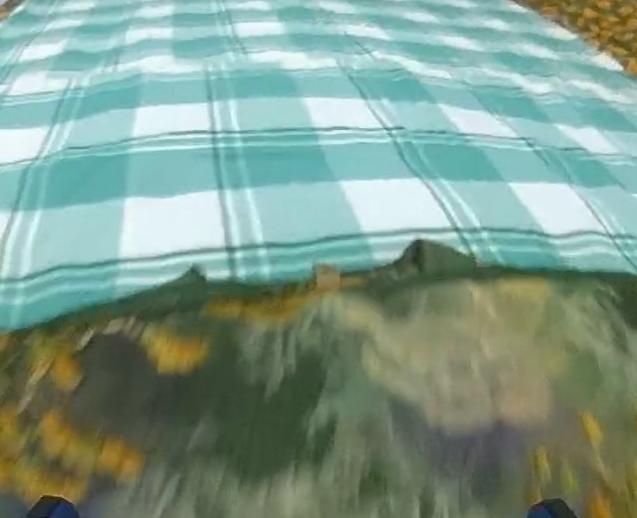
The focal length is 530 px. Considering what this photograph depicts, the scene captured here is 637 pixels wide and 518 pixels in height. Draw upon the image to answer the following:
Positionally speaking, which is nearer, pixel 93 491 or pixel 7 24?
pixel 93 491

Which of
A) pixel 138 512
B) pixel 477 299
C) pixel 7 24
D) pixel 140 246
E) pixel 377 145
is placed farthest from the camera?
pixel 7 24

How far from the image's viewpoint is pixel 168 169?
1.582 ft

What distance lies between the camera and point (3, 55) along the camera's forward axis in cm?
77.3

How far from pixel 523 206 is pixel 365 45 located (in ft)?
1.503

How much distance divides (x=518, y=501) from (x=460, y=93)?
0.596 meters

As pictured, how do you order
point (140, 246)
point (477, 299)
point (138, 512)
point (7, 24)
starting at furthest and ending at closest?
point (7, 24) > point (140, 246) > point (477, 299) > point (138, 512)

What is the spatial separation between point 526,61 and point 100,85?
706mm

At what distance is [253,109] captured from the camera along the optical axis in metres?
0.589

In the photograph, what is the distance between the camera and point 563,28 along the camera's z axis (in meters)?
1.138

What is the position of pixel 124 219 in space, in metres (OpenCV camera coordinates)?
(-0.158, -0.036, 0.420)

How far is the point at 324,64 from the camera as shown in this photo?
72.8 cm

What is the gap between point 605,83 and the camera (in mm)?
863

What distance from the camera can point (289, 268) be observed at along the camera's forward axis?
385mm

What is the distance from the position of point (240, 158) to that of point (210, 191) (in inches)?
2.42

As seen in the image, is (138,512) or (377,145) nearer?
(138,512)

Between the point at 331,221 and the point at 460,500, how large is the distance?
0.262 meters

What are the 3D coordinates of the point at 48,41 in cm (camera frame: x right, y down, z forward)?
(-47.3, -41.3, 82.6)

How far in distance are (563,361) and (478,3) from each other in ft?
3.925

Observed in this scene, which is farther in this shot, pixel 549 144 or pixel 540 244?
pixel 549 144

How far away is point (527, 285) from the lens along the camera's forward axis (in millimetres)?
326

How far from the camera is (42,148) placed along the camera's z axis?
0.513 metres

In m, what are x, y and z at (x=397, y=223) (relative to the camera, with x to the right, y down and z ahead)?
(0.065, -0.030, 0.440)
